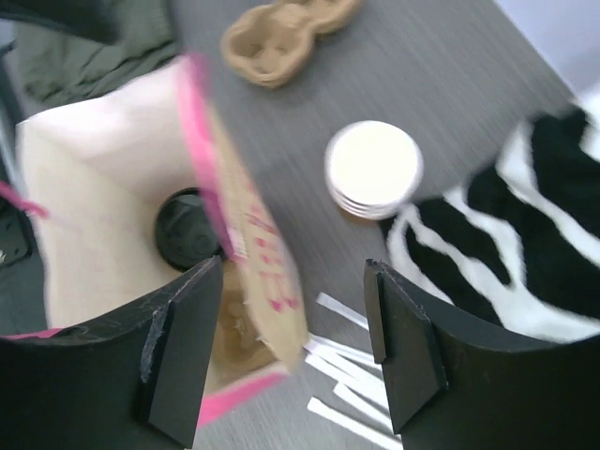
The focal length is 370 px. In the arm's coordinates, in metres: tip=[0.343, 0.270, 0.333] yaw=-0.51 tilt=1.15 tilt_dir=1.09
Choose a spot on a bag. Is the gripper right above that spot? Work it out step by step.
Bag: at (105, 158)
Spot straight below the gripper: (311, 310)
Error right in the image ≈ -0.157 m
Error up in the image ≈ 0.104 m
Image right, in the arm's axes = (cos(yaw), sin(yaw)) = (cos(-0.51), sin(-0.51)) = (0.873, -0.488)
Image up, in the arm's axes = (-sin(yaw), cos(yaw)) = (0.488, 0.873)
Move = error right × image right + error up × image up = -0.157 × (0.873, -0.488) + 0.104 × (0.488, 0.873) = (-0.086, 0.167) m
Target = tip + move = (0.343, 0.270) + (-0.086, 0.167) = (0.257, 0.437) m
Distance to move = √((-0.086)² + 0.167²) = 0.188 m
Lined up (within 0.02 m)? 0.188 ≥ 0.02, so no
